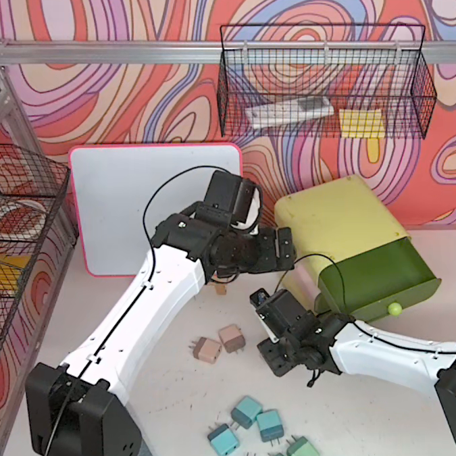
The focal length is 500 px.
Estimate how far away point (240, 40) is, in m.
0.905
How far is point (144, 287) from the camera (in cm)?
53.5
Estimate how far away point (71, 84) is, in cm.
97.0
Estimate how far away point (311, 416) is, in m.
0.924
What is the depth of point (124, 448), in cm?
50.5
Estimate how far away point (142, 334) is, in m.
0.509
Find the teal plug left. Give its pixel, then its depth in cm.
(221, 437), 87.6 cm
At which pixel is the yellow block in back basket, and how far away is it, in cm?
(373, 119), 91.9 cm
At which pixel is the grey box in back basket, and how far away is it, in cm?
(304, 107), 89.9 cm
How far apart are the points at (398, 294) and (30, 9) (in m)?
0.809
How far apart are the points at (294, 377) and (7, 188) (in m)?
0.691
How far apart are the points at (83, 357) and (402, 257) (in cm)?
63.6
